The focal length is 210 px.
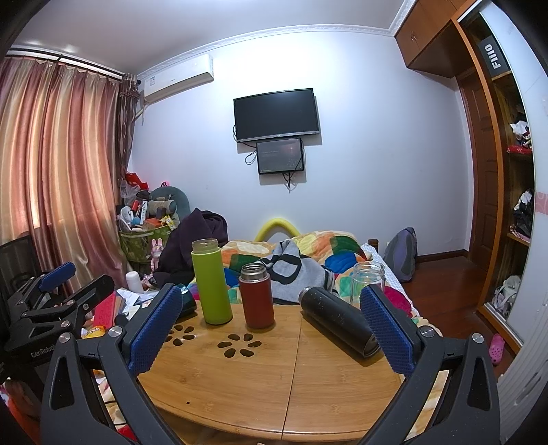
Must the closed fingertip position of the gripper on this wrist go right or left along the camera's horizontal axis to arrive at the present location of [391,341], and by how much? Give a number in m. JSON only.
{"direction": "right", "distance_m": 0.053}

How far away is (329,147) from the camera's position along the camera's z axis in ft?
5.664

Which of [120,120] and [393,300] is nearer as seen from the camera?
[393,300]

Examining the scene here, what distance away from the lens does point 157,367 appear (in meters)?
0.269

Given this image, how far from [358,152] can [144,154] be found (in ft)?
7.444

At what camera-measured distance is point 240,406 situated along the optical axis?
20.3 centimetres

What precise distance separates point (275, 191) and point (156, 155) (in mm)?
1400

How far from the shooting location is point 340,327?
1.012ft

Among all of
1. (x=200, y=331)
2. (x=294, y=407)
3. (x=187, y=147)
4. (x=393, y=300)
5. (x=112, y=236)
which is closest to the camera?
(x=294, y=407)

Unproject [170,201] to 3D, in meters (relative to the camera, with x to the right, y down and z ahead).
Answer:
(-0.962, -0.255, 1.902)

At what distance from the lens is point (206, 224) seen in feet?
3.837

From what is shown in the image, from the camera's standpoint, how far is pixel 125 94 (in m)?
1.664

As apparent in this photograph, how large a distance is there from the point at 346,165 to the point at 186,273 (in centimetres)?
154.0

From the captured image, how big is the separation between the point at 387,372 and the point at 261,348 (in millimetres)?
220

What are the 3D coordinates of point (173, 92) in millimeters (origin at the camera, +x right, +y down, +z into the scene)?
(-1054, -1487, 1827)

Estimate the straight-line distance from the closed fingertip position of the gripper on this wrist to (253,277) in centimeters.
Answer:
26.1

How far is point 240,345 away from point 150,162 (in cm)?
232.8

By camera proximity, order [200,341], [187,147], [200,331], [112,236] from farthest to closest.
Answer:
[187,147] > [112,236] > [200,331] > [200,341]

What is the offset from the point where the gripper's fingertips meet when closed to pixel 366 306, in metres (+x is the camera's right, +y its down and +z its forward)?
(0.052, 0.007, -0.027)

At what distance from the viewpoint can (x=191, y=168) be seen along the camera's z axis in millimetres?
1981

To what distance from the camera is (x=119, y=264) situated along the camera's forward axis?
64.48 inches

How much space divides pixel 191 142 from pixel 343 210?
1.621 m

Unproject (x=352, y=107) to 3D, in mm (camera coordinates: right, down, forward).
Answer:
(756, -1090, 1597)

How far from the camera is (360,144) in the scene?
65.74 inches

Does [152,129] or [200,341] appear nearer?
[200,341]

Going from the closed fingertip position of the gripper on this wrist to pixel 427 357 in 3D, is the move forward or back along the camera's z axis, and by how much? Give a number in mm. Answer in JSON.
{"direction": "back", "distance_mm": 81}

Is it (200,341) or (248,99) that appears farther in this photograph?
(248,99)
